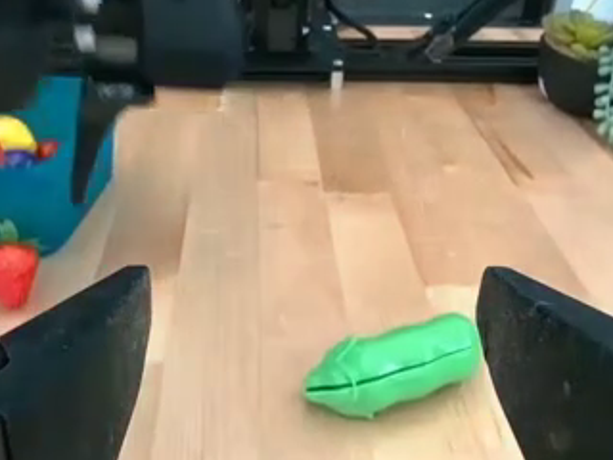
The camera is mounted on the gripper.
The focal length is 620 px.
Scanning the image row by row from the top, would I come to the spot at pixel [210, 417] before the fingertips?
No.
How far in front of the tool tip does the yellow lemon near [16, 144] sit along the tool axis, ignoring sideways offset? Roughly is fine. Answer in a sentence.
In the gripper's forward direction, the gap from the tips to the yellow lemon near [16, 144] measures 30 cm.
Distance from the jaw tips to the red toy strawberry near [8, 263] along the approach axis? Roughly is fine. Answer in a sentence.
Along where the gripper points, the separation between its tips and the red toy strawberry near [8, 263] is 19 cm.
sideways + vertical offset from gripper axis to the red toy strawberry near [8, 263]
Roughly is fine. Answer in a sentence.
In gripper coordinates, pointing the fingers straight at the red toy strawberry near [8, 263] calls for a shift of 14 cm left and 9 cm down.
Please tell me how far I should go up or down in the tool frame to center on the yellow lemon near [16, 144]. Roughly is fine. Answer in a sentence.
The up/down offset of the yellow lemon near [16, 144] from the tool axis, in the end effector's frame, is 6 cm down.
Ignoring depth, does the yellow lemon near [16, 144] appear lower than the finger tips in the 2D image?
No.
